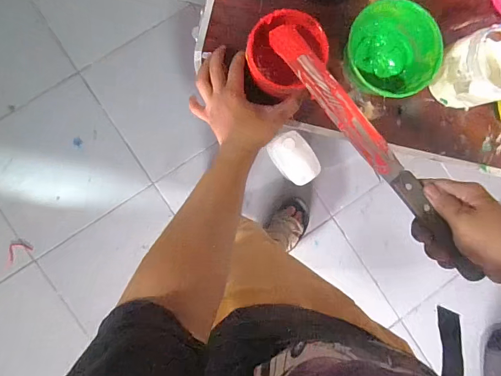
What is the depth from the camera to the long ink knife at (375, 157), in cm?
37.6
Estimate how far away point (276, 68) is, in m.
0.397
